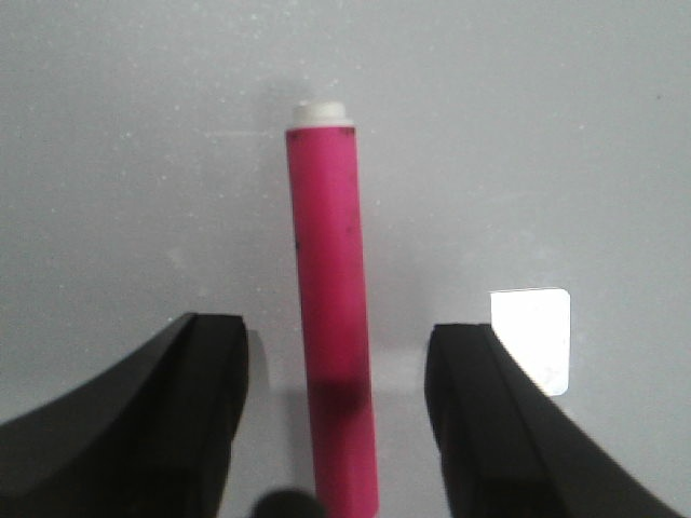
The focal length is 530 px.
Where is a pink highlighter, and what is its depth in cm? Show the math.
Position in the image: (322, 151)
Endpoints: (302, 313), (365, 308)
Apparent size = √((365 − 302)² + (313 − 308)²) = 63 px
True size ≈ 1.4 cm
Distance from the camera = focal length × true size / apparent size = 530 × 1.4 / 63 = 11.8 cm
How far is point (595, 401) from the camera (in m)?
0.141
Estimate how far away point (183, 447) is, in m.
0.076
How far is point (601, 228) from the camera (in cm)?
13.5
